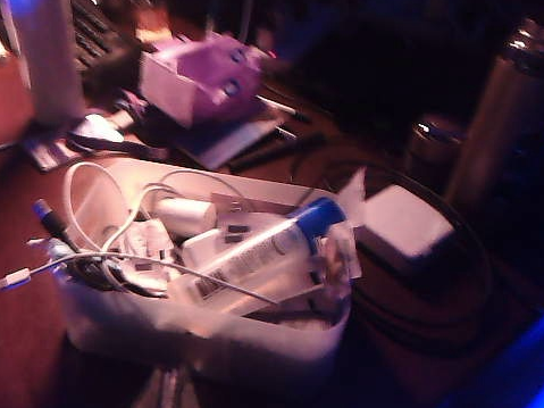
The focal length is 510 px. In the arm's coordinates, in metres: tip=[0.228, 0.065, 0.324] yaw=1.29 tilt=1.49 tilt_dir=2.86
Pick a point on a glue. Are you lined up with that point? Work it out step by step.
Glue: at (264, 246)
Spot straight below the gripper: below the image
Gap right in the image: about 0.045 m
Gap up in the image: about 0.231 m
Image right, in the arm's axes = (cos(yaw), sin(yaw)) = (cos(1.29), sin(1.29)) = (0.277, 0.961)
Image up, in the arm's axes = (-sin(yaw), cos(yaw)) = (-0.961, 0.277)
Move = gap right * image right + gap up * image up = 0.045 * (0.277, 0.961) + 0.231 * (-0.961, 0.277) = (-0.210, 0.107) m
Target = tip + move = (0.228, 0.065) + (-0.210, 0.107) = (0.018, 0.172) m
Length of the move = sqrt((-0.210)^2 + 0.107^2) = 0.236 m
Lined up (within 0.02 m)? 0.236 >= 0.02, so no
